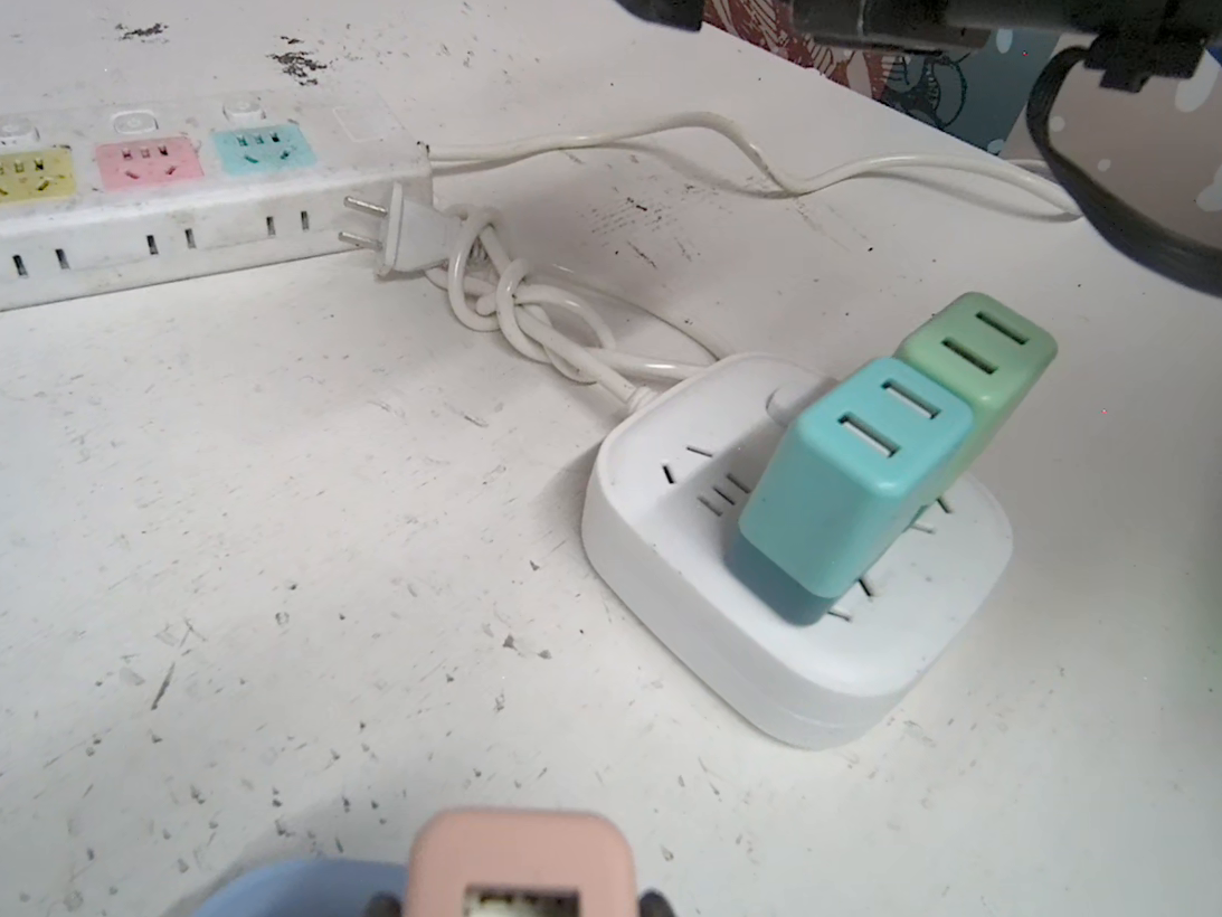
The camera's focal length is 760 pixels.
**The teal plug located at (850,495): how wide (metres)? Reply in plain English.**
The estimated width of the teal plug located at (850,495) is 0.03 m.

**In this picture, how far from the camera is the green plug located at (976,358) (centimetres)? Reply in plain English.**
Seen from the camera, the green plug located at (976,358) lies at a depth of 17 cm.

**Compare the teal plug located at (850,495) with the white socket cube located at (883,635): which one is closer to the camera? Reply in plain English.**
Between the teal plug located at (850,495) and the white socket cube located at (883,635), the one more in the foreground is the teal plug.

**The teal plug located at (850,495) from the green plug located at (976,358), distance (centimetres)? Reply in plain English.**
Between the teal plug located at (850,495) and the green plug located at (976,358), the distance is 5 cm.

